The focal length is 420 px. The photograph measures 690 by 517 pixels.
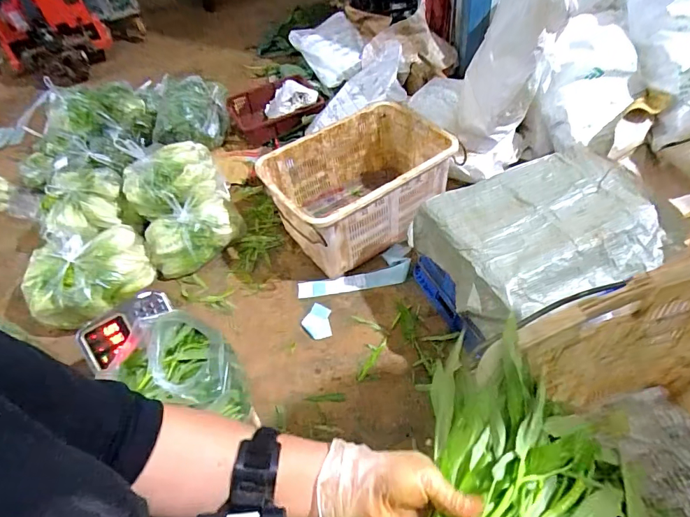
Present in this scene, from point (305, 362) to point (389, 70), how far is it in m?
1.484

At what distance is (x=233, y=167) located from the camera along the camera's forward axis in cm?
218.6

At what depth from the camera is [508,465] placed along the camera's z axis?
37.2 centimetres

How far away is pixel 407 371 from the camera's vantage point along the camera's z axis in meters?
1.370

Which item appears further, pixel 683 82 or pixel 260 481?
pixel 683 82

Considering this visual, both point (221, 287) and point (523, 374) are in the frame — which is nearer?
point (523, 374)

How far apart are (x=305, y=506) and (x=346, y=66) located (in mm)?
2734

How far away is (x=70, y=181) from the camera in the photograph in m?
1.793

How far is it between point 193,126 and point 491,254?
5.316ft

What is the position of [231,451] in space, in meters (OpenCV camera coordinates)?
(-0.092, 0.156, 0.352)

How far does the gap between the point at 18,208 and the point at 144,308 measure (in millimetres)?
1414

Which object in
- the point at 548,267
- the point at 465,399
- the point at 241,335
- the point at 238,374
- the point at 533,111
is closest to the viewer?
the point at 465,399

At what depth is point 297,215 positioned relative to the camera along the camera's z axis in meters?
1.393

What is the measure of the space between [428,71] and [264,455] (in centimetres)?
236.9

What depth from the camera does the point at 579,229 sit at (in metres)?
1.220

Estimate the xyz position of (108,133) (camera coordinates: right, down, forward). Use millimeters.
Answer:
(-1183, -633, 2104)

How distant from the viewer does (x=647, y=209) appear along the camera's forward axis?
4.030ft

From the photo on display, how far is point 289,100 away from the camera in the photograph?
2.185 metres

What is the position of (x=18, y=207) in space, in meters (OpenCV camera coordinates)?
(-1.576, -0.253, 2.067)

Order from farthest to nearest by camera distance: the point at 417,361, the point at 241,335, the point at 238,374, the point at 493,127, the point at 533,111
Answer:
the point at 533,111, the point at 493,127, the point at 241,335, the point at 417,361, the point at 238,374

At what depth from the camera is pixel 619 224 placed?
121.9 cm

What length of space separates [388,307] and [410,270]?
173 millimetres

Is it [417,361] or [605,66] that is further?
[605,66]
